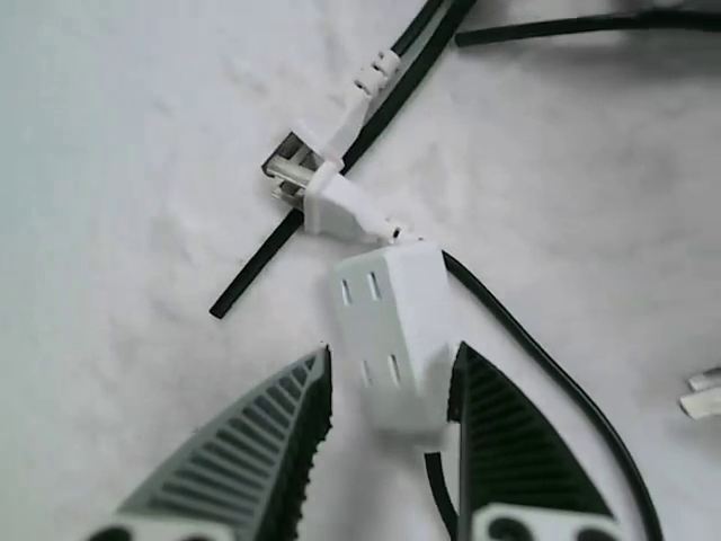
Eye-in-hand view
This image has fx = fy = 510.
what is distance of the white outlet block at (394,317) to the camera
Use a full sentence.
Measured from the camera, the white outlet block at (394,317) is 13.8 cm away.
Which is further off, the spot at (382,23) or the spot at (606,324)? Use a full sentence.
Of the spot at (382,23) and the spot at (606,324), the one sitting further away is the spot at (382,23).
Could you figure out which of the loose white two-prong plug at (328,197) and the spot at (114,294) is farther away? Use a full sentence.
Seen from the camera, of the loose white two-prong plug at (328,197) and the spot at (114,294) the further one is the spot at (114,294).
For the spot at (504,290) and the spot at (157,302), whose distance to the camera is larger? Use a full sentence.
Comparing how far the spot at (504,290) and the spot at (157,302) are from the camera, the farther is the spot at (157,302).
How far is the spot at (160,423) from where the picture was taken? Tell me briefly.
The depth of the spot at (160,423) is 19.1 cm.
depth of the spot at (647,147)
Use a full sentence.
Along the camera's viewing axis, the spot at (647,147) is 13.7 cm out.
